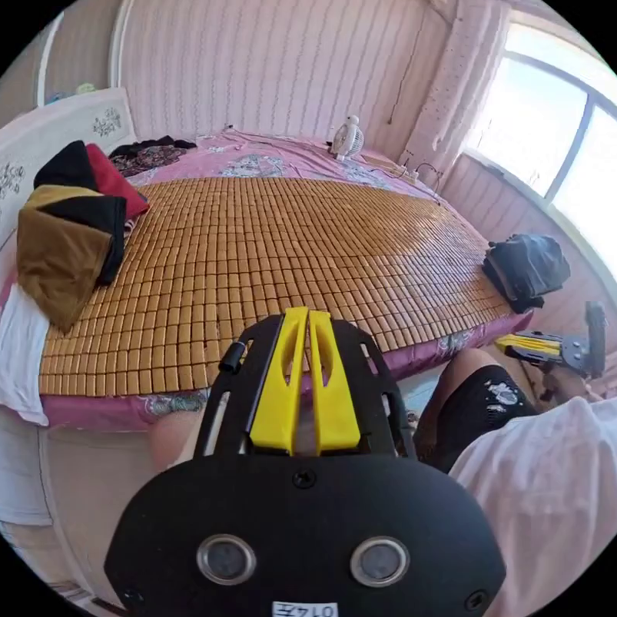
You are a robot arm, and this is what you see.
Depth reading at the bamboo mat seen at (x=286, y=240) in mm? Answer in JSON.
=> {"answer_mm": 551}
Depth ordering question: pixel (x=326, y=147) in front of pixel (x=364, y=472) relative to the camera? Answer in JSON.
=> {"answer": false}
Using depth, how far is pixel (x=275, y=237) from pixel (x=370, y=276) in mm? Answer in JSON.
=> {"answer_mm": 266}
